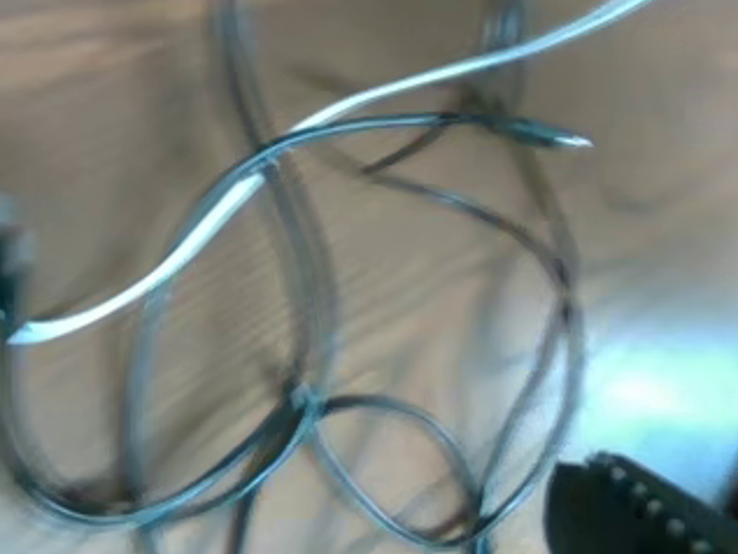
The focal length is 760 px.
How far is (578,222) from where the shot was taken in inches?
19.56

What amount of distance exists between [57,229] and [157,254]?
4.3 cm

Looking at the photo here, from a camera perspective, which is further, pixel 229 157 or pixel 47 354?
pixel 229 157

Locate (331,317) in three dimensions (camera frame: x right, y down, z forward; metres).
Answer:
(-0.019, 0.019, 0.356)

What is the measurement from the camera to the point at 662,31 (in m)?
0.636

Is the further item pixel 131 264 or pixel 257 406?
pixel 257 406

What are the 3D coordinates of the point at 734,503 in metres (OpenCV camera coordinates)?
(0.223, 0.140, 0.522)

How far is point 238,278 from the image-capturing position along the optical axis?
32.9 centimetres

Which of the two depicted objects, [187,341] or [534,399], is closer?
[187,341]

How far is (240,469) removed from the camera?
308 mm

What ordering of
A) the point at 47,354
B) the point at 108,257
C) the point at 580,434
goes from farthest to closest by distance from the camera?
the point at 580,434, the point at 108,257, the point at 47,354

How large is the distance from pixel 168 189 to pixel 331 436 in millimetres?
130

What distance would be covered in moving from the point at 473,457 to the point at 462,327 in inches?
2.56

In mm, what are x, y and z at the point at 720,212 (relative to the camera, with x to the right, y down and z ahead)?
(258, -49, 612)

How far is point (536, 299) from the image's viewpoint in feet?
1.483

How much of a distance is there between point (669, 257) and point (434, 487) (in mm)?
274

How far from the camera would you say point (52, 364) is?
0.879 ft

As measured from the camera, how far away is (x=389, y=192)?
0.400 metres

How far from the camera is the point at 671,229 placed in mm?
563

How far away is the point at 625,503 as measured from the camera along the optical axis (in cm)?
9.2

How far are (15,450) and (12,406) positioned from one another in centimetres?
1.5

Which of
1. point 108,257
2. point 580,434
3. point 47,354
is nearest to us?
point 47,354

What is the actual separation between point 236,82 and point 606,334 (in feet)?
0.893
